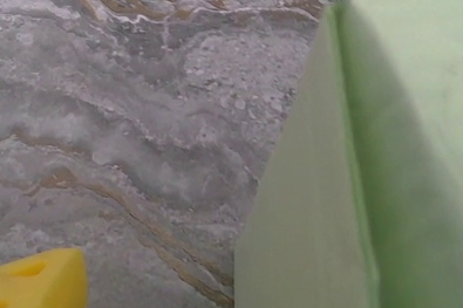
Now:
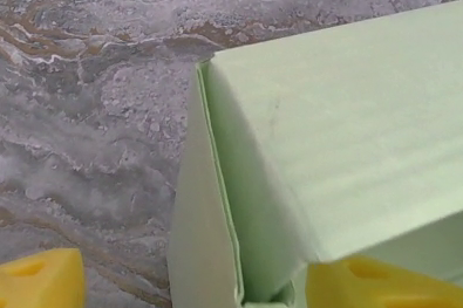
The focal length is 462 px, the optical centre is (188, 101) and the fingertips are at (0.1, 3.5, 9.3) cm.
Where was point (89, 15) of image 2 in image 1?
out of view
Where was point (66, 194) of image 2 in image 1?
[134, 165]
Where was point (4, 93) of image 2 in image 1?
[83, 49]
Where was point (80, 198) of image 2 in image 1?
[149, 171]
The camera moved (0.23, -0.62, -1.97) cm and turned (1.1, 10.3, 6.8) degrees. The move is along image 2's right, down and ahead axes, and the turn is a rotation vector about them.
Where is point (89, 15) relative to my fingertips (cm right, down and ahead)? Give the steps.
In image 1: out of view, so can't triangulate
Depth by eye ≈ 20.7 cm
Right of the camera = (x − centre x) × depth / focal length = (89 − 188) × 20.7 / 462 = -4.4 cm
Down from the camera = (y − centre y) × depth / focal length = (15 − 101) × 20.7 / 462 = -3.9 cm
From the fingertips = (right, down, depth) − fingertips = (-4.4, -3.9, 20.7) − (0.1, 3.5, 9.3) = (-4.5, -7.4, 11.4) cm
Would the fingertips close on that exact spot? no
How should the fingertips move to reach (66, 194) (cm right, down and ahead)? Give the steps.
In image 1: (134, 165)
Lens distortion: small
With the camera's turn undone = (134, 165) rotated by (-1.1, -10.3, -6.8) degrees = (56, 188)
Disparity in x = 56 − 66 = -10 px
Pixels from centre = 56 − 188 = -132 px
Depth = (focal length × move right − pixels from centre × move ahead) / disparity = (462 × 0.23 − (-132) × (-1.97)) / (-10) = (106.26 − 260.04) / (-10) = -153.78 / (-10) = 15.4 cm
Right of the camera = (x − centre x) × depth / focal length = (66 − 188) × 15.4 / 462 = -4.1 cm
Down from the camera = (y − centre y) × depth / focal length = (194 − 101) × 15.4 / 462 = 3.1 cm
From the fingertips = (right, down, depth) − fingertips = (-4.1, 3.1, 15.4) − (0.1, 3.5, 9.3) = (-4.2, -0.4, 6.1) cm
Would the fingertips close on that exact spot? no
